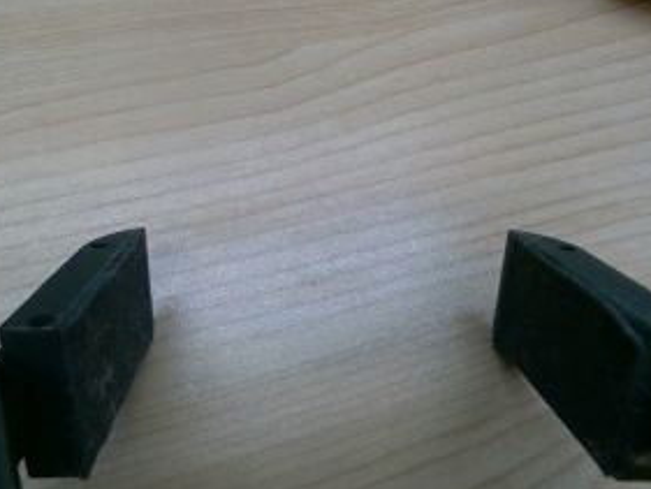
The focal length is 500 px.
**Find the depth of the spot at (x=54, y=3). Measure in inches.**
Along the camera's viewing axis, the spot at (x=54, y=3) is 6.6 inches out.

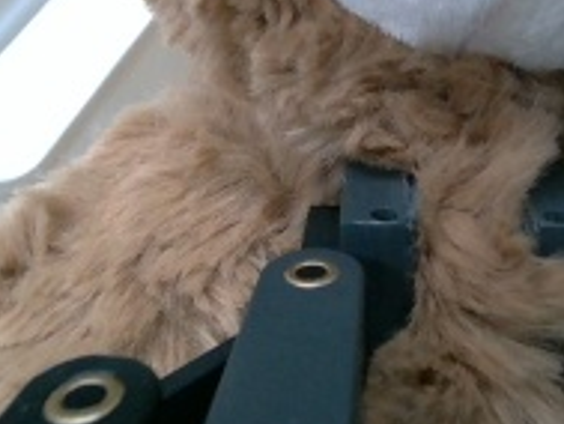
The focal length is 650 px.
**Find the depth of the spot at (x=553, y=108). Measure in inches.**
Along the camera's viewing axis, the spot at (x=553, y=108) is 3.5 inches out.

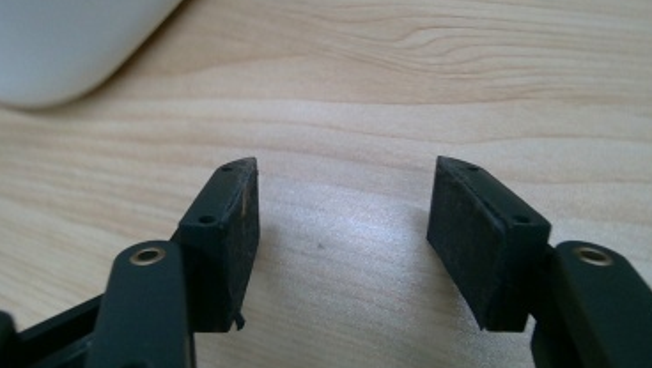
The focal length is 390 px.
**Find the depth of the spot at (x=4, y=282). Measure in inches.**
Along the camera's viewing axis, the spot at (x=4, y=282) is 4.2 inches out.

